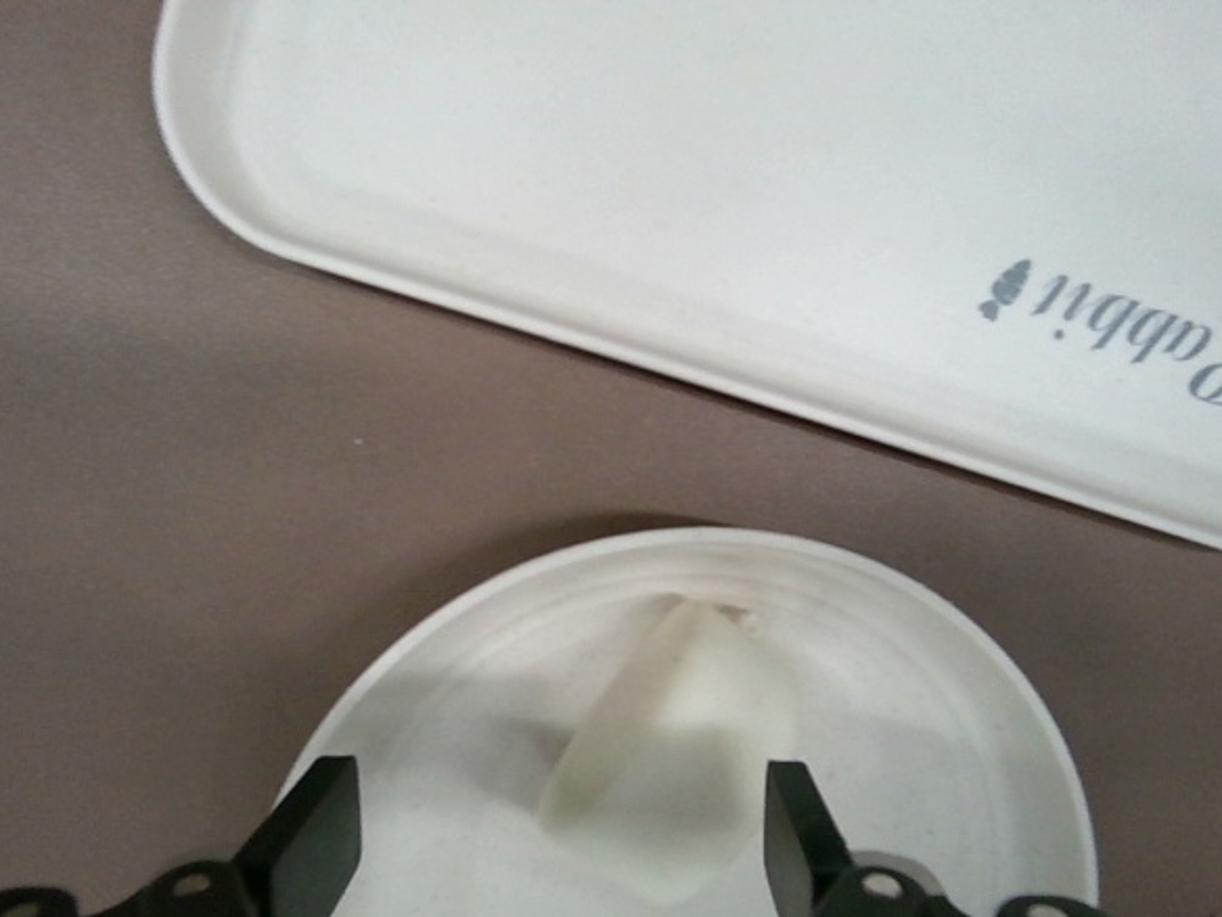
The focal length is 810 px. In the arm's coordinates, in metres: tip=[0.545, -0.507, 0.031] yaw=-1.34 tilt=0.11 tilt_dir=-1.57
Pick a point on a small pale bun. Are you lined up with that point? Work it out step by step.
Small pale bun: pixel (668, 733)
Going straight down, the gripper lands at: (557, 783)
Error right in the image ≈ 0.023 m
Error up in the image ≈ 0.014 m
Image right, in the arm's axes = (cos(yaw), sin(yaw)) = (cos(-1.34), sin(-1.34)) = (0.229, -0.973)
Image up, in the arm's axes = (-sin(yaw), cos(yaw)) = (0.973, 0.229)
Move = error right · image right + error up · image up = 0.023 · (0.229, -0.973) + 0.014 · (0.973, 0.229) = (0.019, -0.019) m
New position = tip + move = (0.545, -0.507) + (0.019, -0.019) = (0.564, -0.526) m
Distance to move = √(0.019² + (-0.019)²) = 0.027 m
Lined up (within 0.02 m)? 0.027 ≥ 0.02, so no
